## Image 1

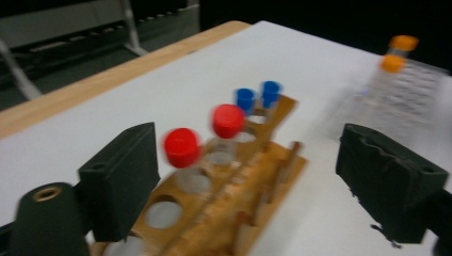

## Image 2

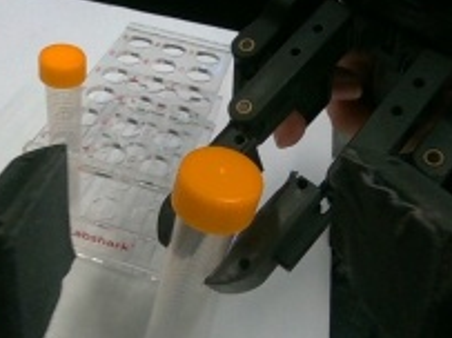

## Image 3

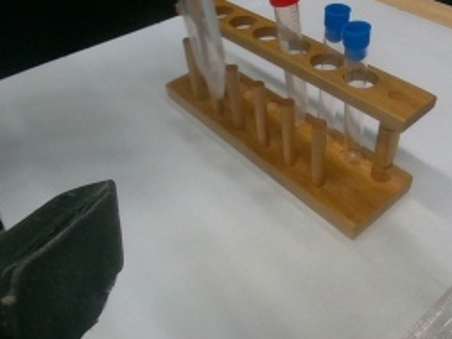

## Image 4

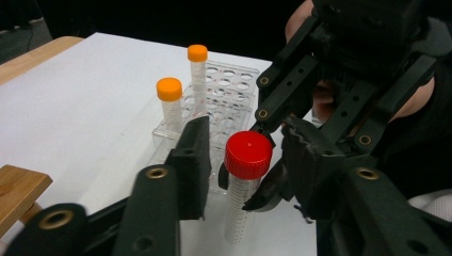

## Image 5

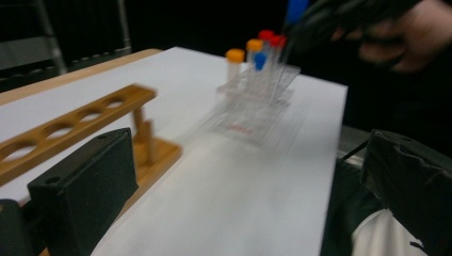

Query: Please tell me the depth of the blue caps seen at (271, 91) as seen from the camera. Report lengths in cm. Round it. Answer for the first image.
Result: 18cm
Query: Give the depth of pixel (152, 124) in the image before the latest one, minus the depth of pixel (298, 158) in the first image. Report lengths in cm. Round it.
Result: 6cm
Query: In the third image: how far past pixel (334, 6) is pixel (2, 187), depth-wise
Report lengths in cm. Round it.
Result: 10cm
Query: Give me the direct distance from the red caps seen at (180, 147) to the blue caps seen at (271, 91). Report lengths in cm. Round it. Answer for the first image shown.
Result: 9cm
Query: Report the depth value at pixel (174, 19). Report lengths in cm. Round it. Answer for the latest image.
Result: 130cm
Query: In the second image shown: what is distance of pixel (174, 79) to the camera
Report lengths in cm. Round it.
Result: 31cm
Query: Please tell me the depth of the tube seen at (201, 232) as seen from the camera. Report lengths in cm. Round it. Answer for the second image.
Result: 12cm
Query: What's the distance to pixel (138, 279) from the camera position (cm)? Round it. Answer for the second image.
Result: 27cm
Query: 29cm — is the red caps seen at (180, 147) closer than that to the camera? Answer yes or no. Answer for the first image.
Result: Yes
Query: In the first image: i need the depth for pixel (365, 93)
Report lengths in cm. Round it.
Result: 27cm
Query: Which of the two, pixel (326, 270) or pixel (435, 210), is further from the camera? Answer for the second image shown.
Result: Pixel (326, 270)
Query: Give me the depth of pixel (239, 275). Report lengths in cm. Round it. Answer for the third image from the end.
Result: 25cm
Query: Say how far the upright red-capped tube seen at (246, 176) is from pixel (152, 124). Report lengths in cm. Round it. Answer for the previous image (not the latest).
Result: 26cm
